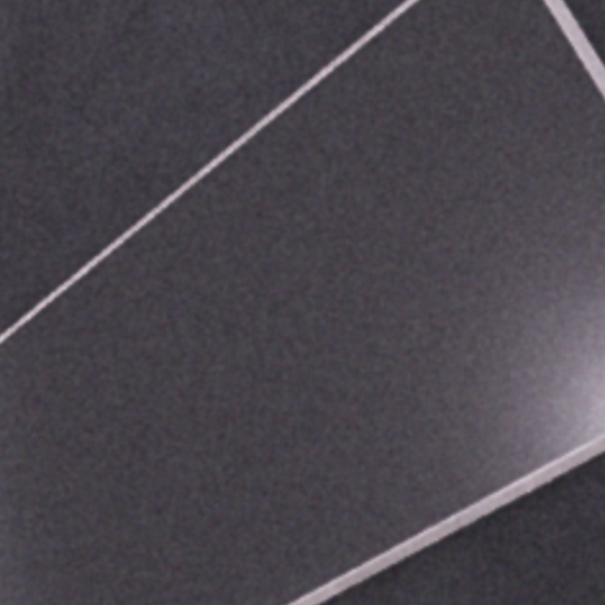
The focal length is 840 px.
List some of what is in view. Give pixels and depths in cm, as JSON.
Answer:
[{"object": "phone", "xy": [324, 355], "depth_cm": 13.3}]

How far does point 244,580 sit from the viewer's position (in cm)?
13.6

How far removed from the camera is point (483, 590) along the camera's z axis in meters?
0.124

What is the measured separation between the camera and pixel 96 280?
15.6 cm

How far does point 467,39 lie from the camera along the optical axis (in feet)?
0.416

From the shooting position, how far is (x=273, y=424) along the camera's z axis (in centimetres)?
13.6

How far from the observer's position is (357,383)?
0.129 metres

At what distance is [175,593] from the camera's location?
0.142m
